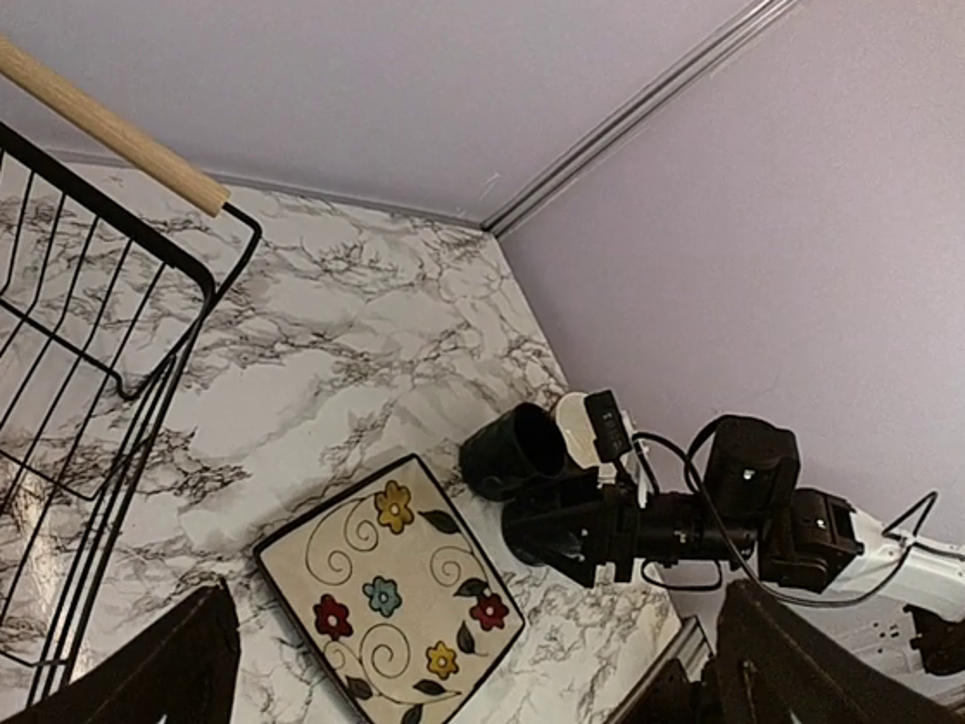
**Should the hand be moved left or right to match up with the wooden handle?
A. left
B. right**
A.

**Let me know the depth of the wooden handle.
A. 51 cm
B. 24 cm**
B.

